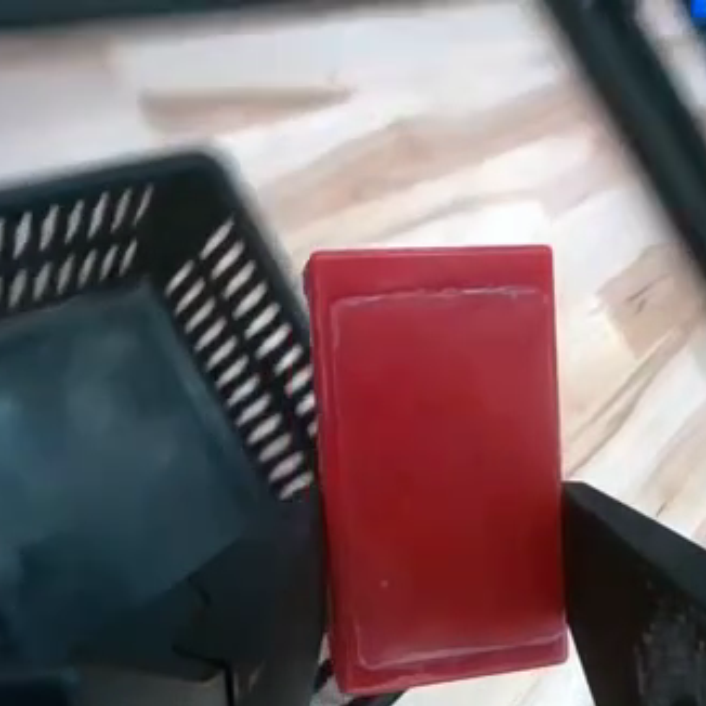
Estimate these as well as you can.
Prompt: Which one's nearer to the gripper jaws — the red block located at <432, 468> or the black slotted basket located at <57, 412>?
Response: red block

